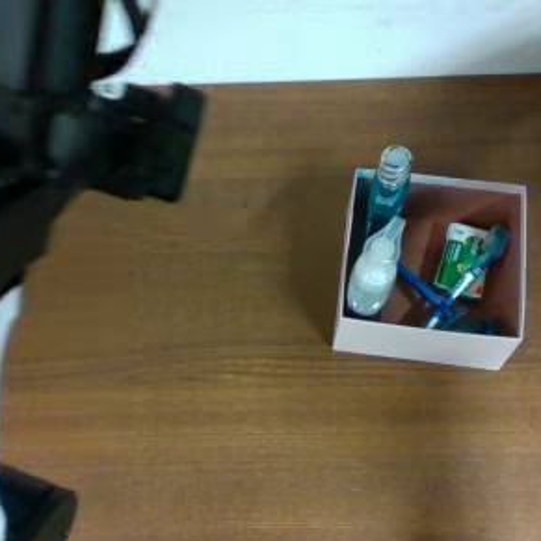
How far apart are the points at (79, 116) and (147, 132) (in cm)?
6.2
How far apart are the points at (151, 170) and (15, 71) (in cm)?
14.9
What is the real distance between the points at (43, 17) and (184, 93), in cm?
15.7
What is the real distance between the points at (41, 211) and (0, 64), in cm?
6.1
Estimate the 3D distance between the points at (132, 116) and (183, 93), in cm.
3.7
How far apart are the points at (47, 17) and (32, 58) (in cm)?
1.8
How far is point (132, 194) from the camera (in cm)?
49.8
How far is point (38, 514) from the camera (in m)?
0.506
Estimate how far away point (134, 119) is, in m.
0.478
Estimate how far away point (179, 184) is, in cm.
51.4
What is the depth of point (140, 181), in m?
0.494
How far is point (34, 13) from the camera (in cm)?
33.7
